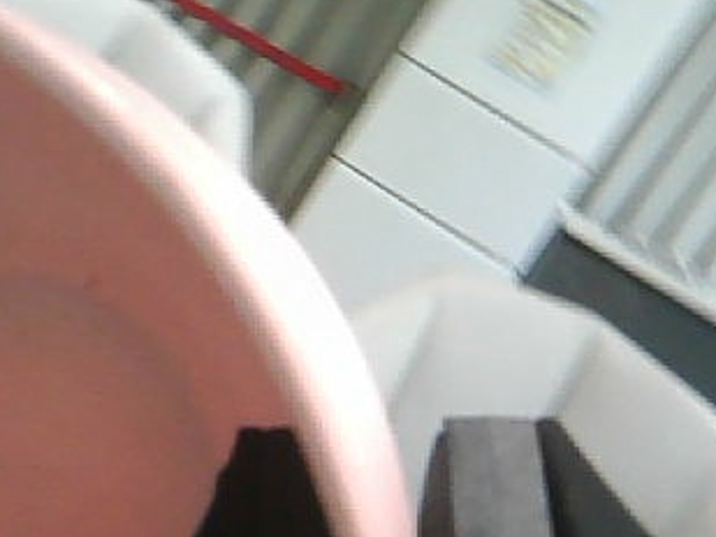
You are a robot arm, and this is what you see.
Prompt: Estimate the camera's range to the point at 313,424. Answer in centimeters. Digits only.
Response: 9.1

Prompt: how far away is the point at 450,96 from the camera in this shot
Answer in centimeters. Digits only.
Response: 301.0

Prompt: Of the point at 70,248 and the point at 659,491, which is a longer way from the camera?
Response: point at 659,491

